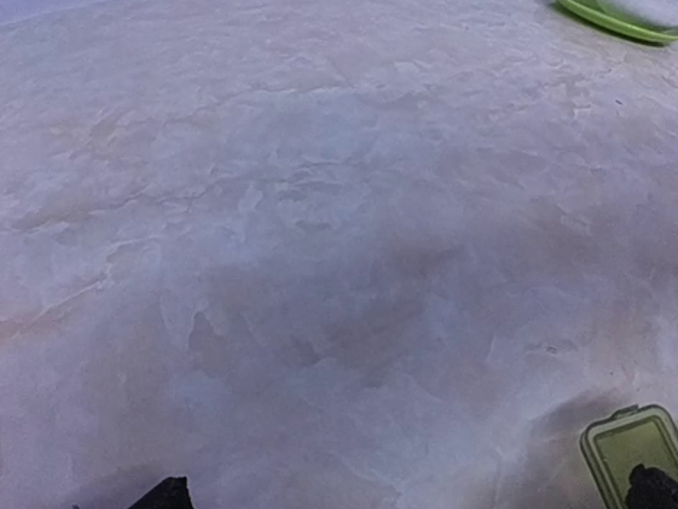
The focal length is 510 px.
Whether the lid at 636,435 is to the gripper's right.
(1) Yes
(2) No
1
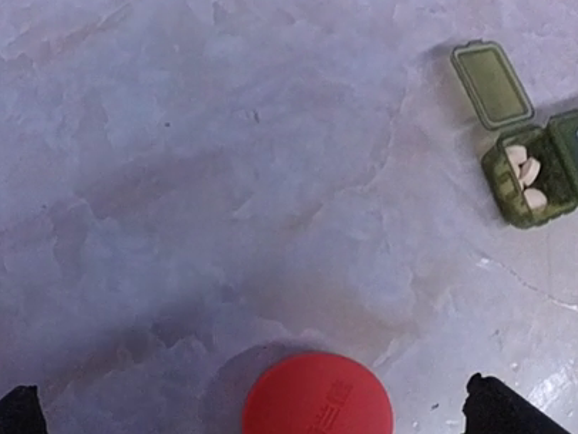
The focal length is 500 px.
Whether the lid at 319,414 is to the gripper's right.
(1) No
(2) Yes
2
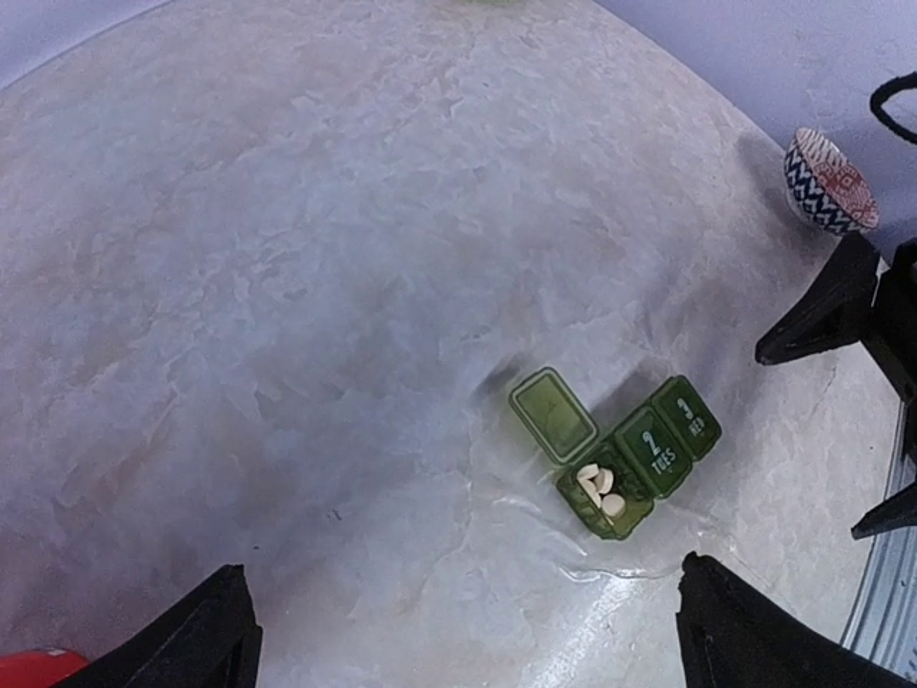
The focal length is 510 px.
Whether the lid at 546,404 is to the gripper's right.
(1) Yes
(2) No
1
